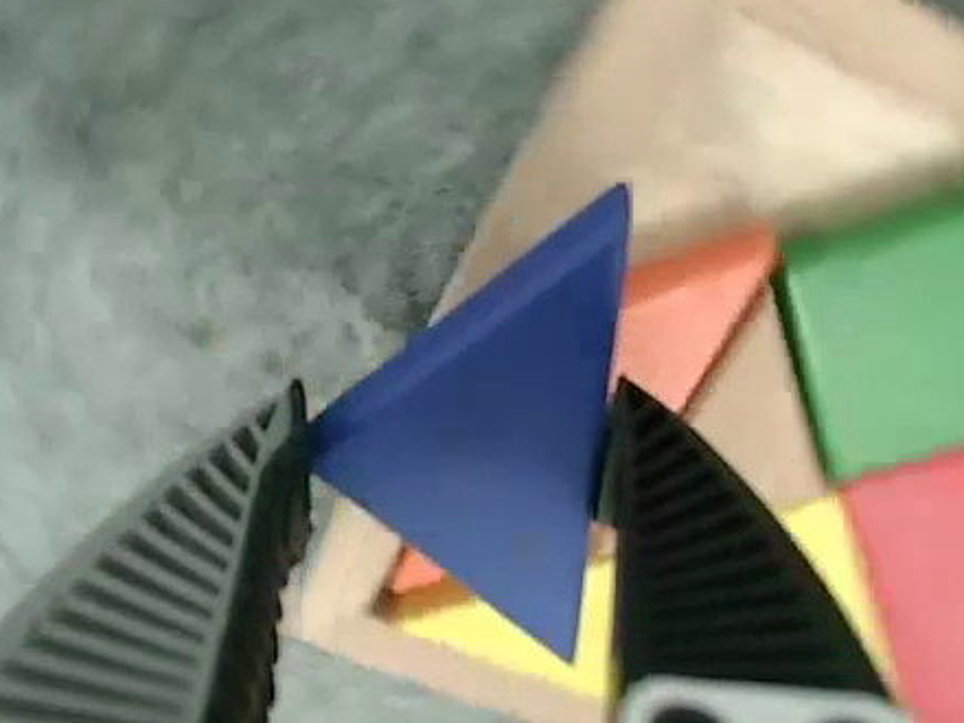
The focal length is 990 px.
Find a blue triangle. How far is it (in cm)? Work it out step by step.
Location: (467, 441)
Edges: (351, 390), (603, 423)
Size in the image = sqrt((603 - 351)**2 + (423 - 390)**2) = 254 px
True size ~ 3.0 cm
Depth = focal length * true size / size in the image = 990 * 3.0 / 254 = 11.7 cm
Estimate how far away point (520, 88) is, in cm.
13.0
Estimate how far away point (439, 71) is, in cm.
12.9
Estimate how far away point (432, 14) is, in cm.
12.6
